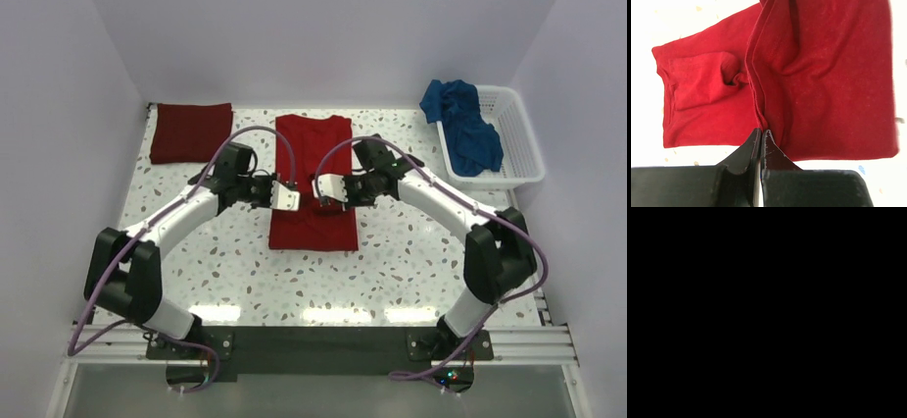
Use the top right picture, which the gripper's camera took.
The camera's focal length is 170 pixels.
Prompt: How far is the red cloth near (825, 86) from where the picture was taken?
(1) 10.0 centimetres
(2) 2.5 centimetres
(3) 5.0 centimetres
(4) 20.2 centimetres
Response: (4)

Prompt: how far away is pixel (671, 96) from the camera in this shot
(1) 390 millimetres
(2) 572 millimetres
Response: (1)

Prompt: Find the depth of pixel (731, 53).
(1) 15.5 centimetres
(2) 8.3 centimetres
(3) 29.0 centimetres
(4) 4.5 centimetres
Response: (3)

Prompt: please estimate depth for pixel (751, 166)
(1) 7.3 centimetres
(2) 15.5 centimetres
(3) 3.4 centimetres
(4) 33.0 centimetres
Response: (1)

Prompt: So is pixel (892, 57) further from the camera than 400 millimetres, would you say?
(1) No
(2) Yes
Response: (1)

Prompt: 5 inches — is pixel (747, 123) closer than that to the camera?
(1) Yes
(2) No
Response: (2)

